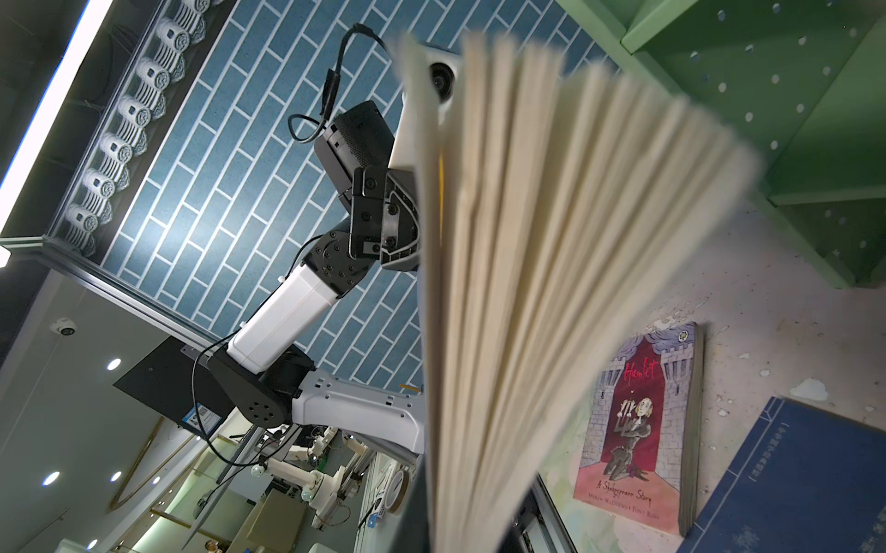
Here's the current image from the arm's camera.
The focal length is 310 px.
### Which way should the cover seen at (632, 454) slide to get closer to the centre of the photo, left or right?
left

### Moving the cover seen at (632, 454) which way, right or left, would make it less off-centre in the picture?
left

